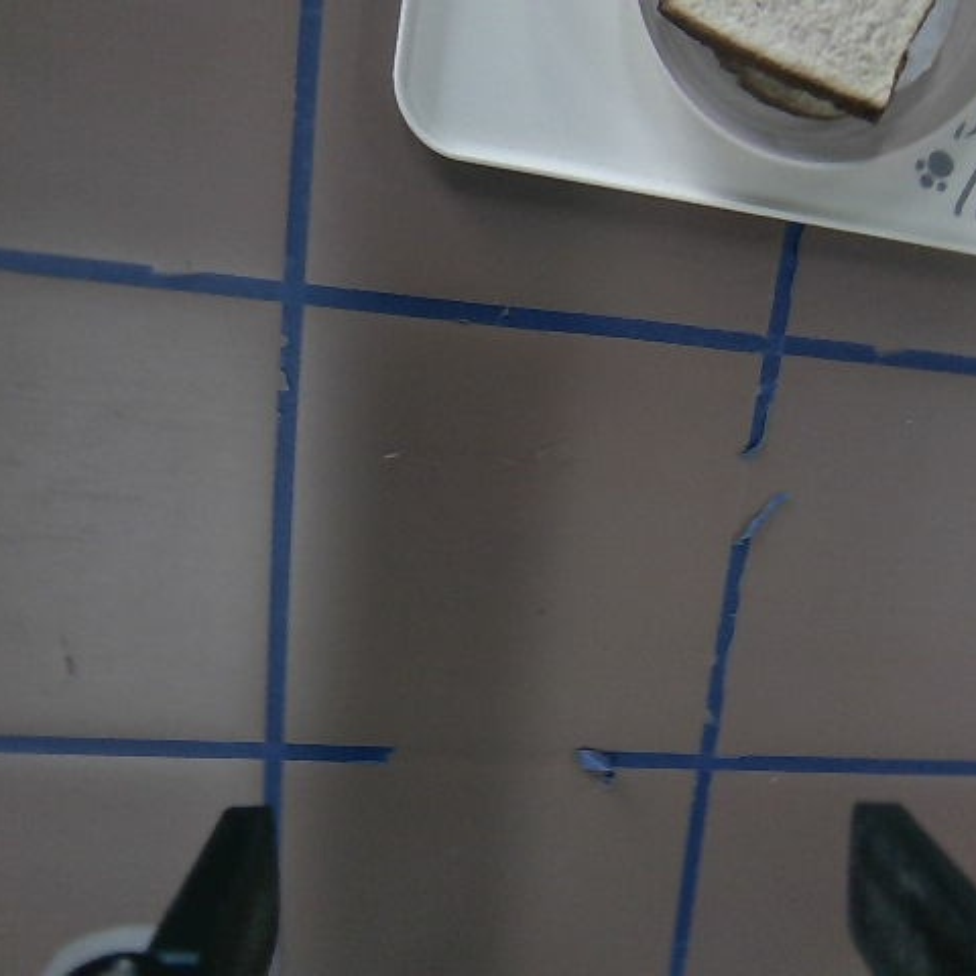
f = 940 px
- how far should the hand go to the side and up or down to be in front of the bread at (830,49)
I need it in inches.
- 5.2 inches to the right / 8.5 inches up
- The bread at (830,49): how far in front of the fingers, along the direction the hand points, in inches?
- 9.9 inches
